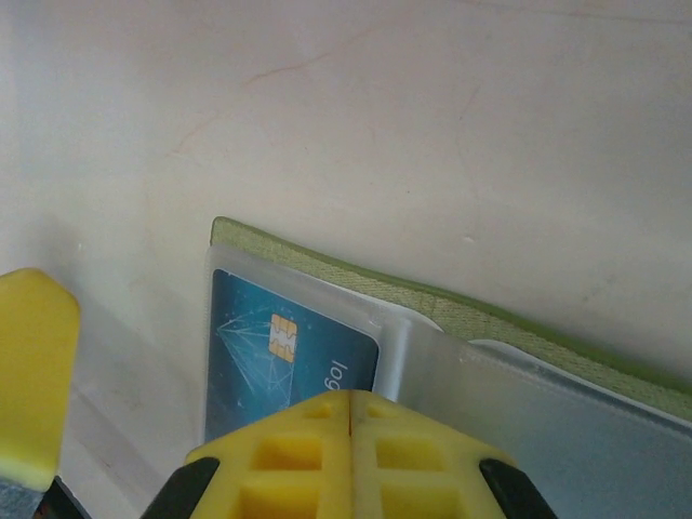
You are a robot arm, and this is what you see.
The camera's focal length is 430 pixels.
Checking: how far is the holder seen at [433, 302] from my camera right now? No need to be exact. -> approximately 9 centimeters
please estimate depth for the point at [393, 333]
No need to be exact. -> approximately 9 centimeters
Taking 4 centimeters as the threshold, is the point at [558, 385] beyond it from the camera? Yes or no? -> yes
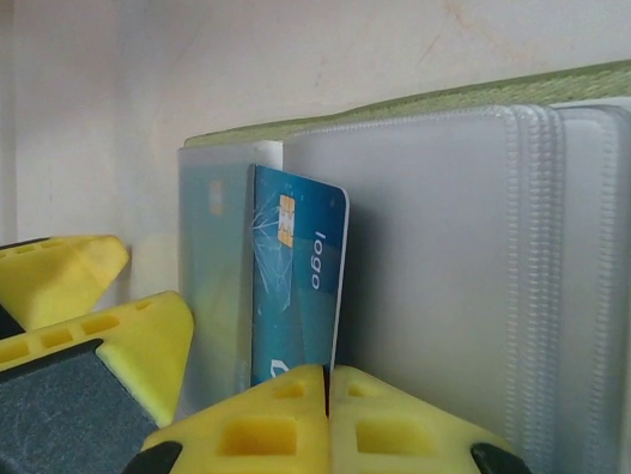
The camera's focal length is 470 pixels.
Checking: how far is the teal card seen at [214, 260] from my camera right now? No need to be exact. -> approximately 14 centimeters
please estimate depth for the point at [46, 222]
No need to be exact. -> approximately 41 centimeters
Taking 15 centimeters as the threshold, is the blue credit card seen at [293, 284] beyond it from the camera? Yes or no? -> no
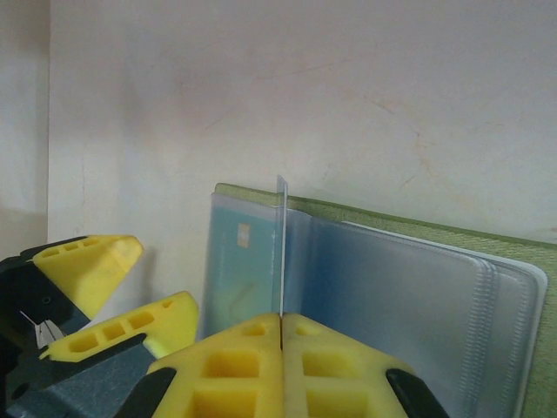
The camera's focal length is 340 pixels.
Checking: how far is the point at [33, 58] from my camera right now? No need to be exact. -> approximately 54 centimeters
please estimate depth for the thin blue plastic card seen at [282, 244]
No need to be exact. -> approximately 14 centimeters
Taking 20 centimeters as the threshold, is the point at [120, 139] beyond it from the camera? Yes or no? -> yes
